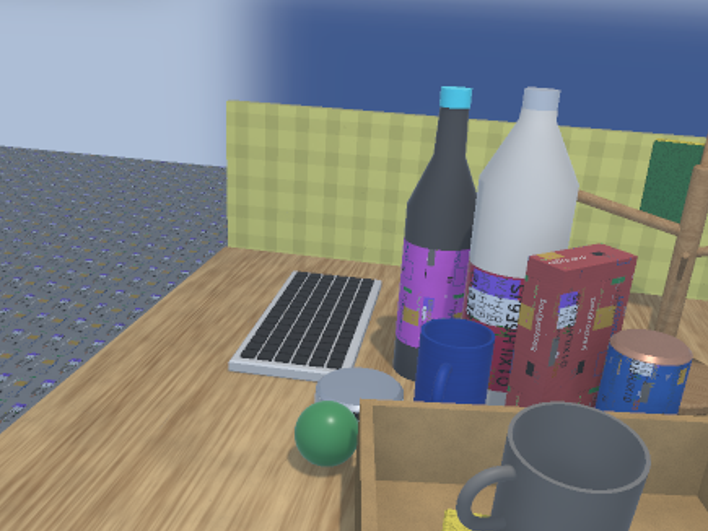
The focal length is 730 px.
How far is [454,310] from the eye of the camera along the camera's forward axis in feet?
2.480

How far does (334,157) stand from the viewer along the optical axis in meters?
1.159

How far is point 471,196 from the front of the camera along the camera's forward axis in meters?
0.730

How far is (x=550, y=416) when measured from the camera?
516mm

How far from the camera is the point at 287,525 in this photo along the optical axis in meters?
0.546

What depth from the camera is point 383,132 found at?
1133 mm

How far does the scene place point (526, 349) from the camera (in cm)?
62.6

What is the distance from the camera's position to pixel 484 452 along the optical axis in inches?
23.38
